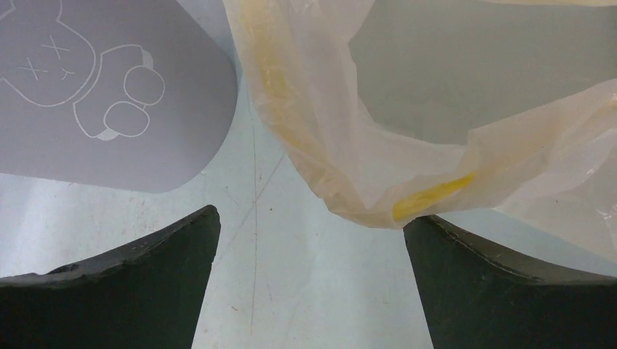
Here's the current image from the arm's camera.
### On which side, left or right, of the fingers is the bag near (450, 86)?
right

### What is the depth value of the bag near (450, 86)? (Unit: centimetres)
23.9

